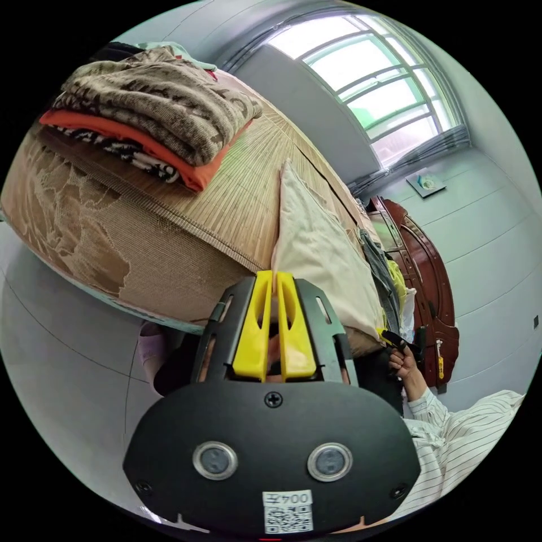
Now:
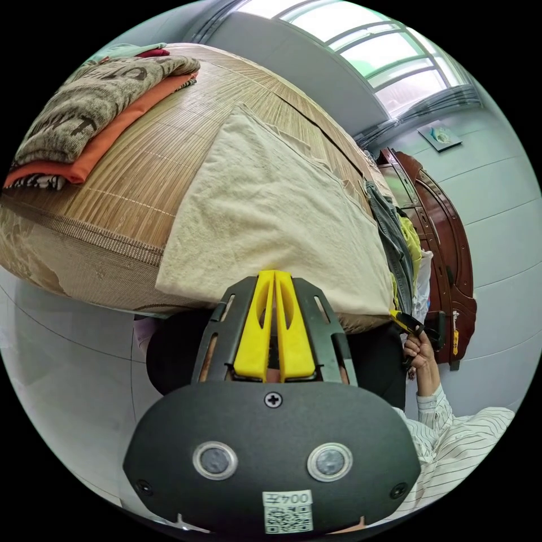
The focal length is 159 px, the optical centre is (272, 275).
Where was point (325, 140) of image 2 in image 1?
[331, 192]
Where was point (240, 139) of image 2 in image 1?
[294, 194]
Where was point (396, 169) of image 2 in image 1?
[383, 216]
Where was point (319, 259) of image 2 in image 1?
[341, 289]
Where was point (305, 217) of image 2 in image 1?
[331, 258]
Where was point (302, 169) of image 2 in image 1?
[324, 221]
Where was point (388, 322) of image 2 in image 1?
[380, 348]
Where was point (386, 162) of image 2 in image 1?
[375, 209]
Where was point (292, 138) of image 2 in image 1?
[315, 193]
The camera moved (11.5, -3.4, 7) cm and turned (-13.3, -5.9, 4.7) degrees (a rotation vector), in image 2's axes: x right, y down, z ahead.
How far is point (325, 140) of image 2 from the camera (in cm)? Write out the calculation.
In image 1: (331, 192)
Lens distortion: too large to triangulate
Depth ≈ 57.0 cm
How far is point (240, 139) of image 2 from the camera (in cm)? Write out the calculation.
In image 1: (294, 194)
Lens distortion: too large to triangulate
Depth ≈ 20.3 cm
